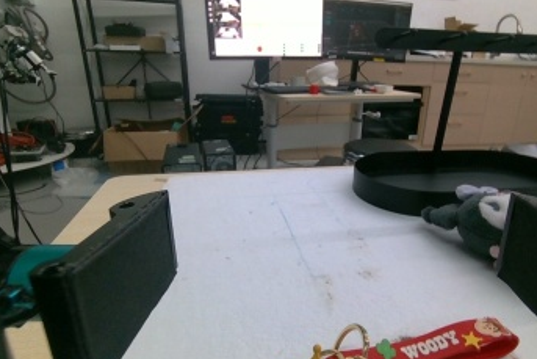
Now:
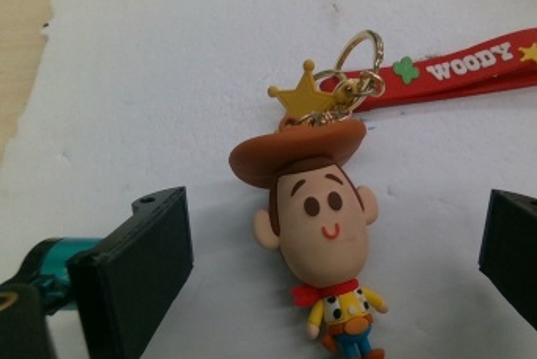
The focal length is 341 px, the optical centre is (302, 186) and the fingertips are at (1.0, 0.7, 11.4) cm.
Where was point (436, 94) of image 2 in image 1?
out of view
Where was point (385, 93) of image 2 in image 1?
out of view
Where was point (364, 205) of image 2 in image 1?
out of view
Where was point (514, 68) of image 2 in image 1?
[461, 351]
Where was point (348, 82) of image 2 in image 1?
out of view
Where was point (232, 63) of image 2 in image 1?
[255, 339]
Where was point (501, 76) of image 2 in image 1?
[454, 356]
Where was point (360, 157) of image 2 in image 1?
out of view
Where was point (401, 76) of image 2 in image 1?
[383, 355]
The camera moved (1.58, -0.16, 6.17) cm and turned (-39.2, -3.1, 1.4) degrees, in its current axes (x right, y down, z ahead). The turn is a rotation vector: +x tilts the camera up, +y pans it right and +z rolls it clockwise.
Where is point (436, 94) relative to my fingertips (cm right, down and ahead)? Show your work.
In image 1: out of view, so can't triangulate
Depth: about 13.5 cm
Right of the camera = (x - centre x) * depth / focal length = (436 - 302) * 13.5 / 341 = 5.3 cm
Down from the camera = (y - centre y) * depth / focal length = (94 - 186) * 13.5 / 341 = -3.6 cm
From the fingertips = (right, down, depth) - fingertips = (5.3, -3.6, 13.5) - (1.0, 0.7, 11.4) = (4.3, -4.3, 2.1) cm
If I closed now, would that point be between the fingertips? no
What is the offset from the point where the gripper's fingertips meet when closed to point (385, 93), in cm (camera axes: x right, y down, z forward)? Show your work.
In image 1: out of view, so can't triangulate
Depth: about 13.3 cm
Right of the camera = (x - centre x) * depth / focal length = (385 - 302) * 13.3 / 341 = 3.2 cm
Down from the camera = (y - centre y) * depth / focal length = (93 - 186) * 13.3 / 341 = -3.6 cm
From the fingertips = (right, down, depth) - fingertips = (3.2, -3.6, 13.3) - (1.0, 0.7, 11.4) = (2.2, -4.3, 1.9) cm
If I closed now, would that point be between the fingertips? no
